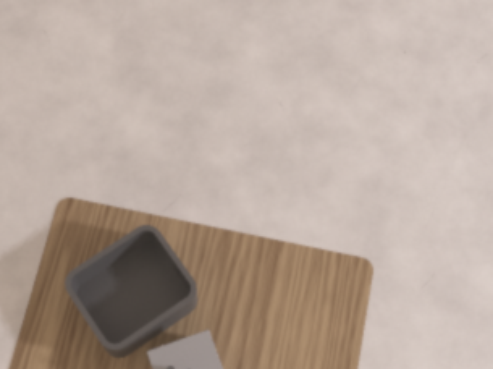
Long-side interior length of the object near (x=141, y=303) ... 4.4 inches
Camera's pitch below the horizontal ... 69°
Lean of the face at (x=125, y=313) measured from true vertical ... 90°
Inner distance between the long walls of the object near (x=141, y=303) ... 3.7 inches
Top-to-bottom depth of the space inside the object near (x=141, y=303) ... 1.9 inches
